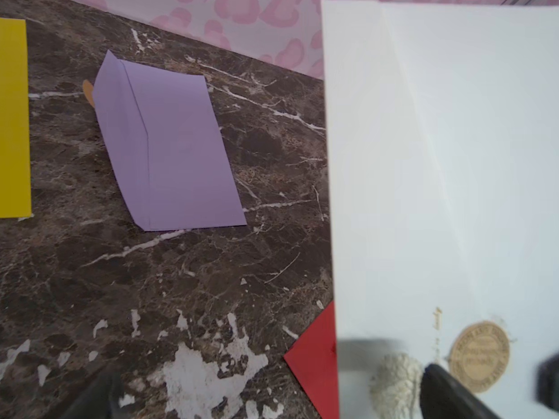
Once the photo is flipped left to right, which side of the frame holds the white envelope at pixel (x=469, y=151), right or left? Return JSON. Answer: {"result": "left"}
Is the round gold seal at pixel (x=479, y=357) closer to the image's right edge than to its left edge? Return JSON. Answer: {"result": "yes"}
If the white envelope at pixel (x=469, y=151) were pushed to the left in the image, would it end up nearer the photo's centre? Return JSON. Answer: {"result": "yes"}
